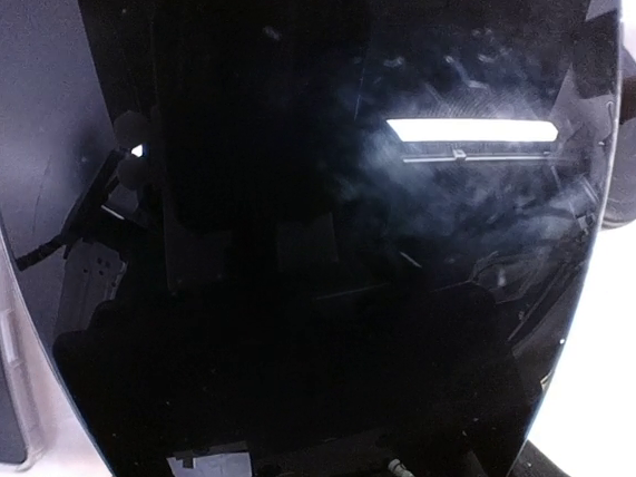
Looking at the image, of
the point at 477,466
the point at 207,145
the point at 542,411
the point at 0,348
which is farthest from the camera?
the point at 542,411

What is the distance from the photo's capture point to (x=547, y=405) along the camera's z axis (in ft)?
0.469

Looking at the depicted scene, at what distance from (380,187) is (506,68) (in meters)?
0.021

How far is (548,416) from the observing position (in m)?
0.143

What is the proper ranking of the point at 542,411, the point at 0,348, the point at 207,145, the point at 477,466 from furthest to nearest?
the point at 542,411
the point at 0,348
the point at 477,466
the point at 207,145

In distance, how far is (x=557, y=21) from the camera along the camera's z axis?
37 mm

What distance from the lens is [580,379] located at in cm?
14.6

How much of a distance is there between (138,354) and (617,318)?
20.1 cm

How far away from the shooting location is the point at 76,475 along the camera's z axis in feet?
0.377

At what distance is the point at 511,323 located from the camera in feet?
0.173

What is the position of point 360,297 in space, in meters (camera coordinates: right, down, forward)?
(0.005, 0.007, 0.049)

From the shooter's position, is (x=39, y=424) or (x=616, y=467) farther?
(x=616, y=467)

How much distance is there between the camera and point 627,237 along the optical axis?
0.155 metres

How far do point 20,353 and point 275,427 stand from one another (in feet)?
0.398

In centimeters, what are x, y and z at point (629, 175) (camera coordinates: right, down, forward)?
(15.6, -3.2, 15.2)

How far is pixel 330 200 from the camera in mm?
44

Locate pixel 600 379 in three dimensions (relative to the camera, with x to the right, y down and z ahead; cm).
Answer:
(13.7, 6.9, 14.8)

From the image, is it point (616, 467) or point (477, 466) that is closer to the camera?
point (477, 466)

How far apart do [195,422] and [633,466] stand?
0.818 feet

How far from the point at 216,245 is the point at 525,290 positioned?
4.3 cm

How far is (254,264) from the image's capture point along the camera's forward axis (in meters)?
0.046

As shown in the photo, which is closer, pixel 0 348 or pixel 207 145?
pixel 207 145
